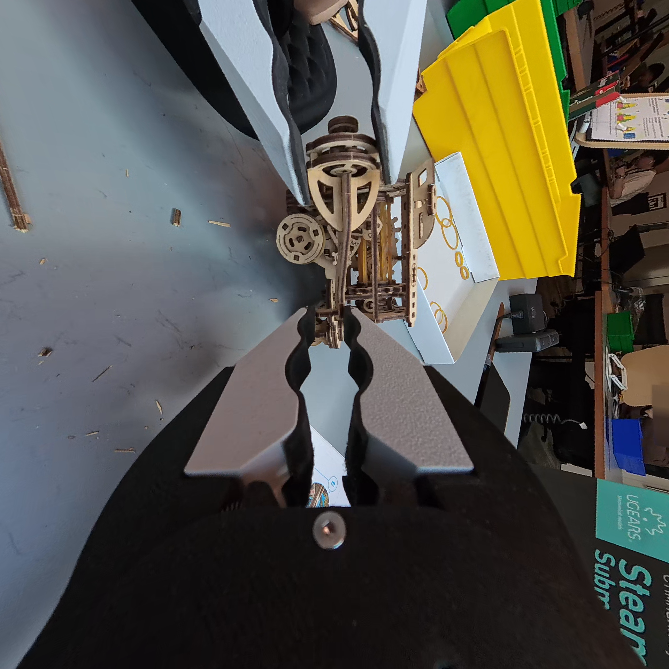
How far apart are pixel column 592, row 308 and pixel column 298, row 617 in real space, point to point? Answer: 249.0 centimeters
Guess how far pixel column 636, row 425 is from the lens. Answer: 144.1 centimeters
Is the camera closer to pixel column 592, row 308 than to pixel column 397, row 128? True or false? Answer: false
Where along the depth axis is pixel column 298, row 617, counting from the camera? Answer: 4.1 centimeters
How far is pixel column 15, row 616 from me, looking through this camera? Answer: 10.6 centimeters
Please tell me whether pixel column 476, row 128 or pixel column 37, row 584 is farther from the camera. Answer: pixel column 476, row 128
